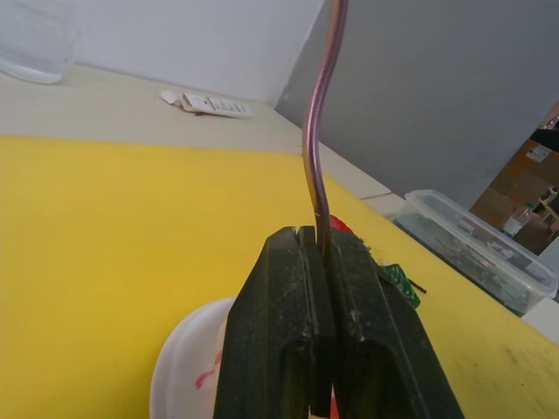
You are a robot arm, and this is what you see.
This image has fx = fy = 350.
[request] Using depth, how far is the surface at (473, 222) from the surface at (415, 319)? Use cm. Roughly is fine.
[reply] 56 cm.
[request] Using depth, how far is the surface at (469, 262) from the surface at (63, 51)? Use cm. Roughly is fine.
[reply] 55 cm.
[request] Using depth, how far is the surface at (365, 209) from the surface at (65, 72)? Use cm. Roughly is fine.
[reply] 44 cm.
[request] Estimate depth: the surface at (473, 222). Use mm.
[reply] 546 mm.
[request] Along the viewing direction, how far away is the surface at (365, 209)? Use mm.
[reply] 476 mm.
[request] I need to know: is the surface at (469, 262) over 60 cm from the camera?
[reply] No.
